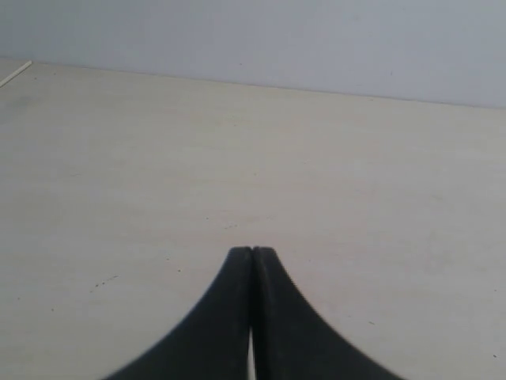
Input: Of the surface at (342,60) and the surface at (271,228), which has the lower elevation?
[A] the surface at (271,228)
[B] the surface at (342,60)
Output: [A] the surface at (271,228)
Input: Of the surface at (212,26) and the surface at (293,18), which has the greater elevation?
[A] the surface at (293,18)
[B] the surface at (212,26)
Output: [A] the surface at (293,18)
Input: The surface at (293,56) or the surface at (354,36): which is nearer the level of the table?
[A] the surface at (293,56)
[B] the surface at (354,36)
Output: [A] the surface at (293,56)
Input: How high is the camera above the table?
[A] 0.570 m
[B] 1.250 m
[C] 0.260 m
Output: [C] 0.260 m
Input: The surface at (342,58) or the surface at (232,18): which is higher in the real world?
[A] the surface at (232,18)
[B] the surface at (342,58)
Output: [A] the surface at (232,18)
